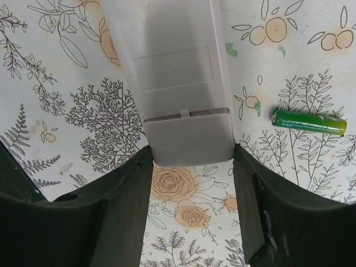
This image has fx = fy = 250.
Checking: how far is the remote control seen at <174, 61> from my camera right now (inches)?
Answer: Somewhere near 4.8 inches.
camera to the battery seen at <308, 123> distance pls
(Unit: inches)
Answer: The battery seen at <308, 123> sits about 5.7 inches away.
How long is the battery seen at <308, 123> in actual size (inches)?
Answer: Best guess, 1.7 inches.
